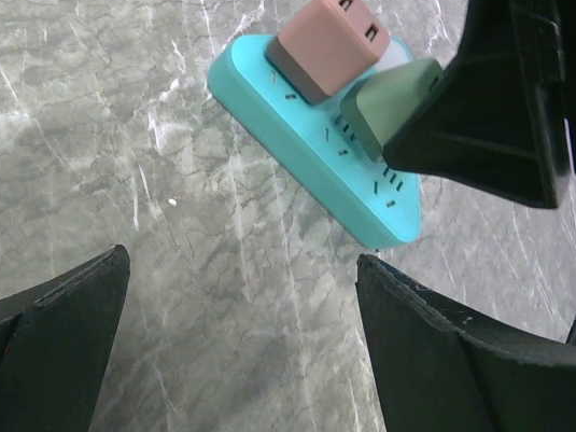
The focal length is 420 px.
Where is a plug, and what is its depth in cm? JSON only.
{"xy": [335, 40], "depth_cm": 18.8}
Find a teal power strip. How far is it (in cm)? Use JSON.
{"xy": [370, 197], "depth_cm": 23.4}
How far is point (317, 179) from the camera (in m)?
0.23
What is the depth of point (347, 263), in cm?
25.1
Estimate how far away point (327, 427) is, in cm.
20.5
